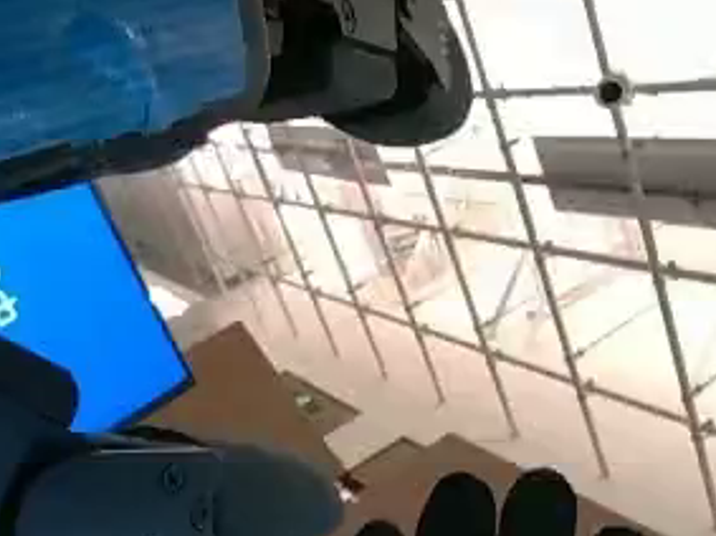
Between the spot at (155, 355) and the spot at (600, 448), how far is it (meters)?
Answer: 3.10 metres
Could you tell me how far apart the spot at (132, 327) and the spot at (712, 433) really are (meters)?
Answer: 2.95 metres
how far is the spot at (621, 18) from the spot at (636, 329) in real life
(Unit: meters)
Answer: 1.22 metres
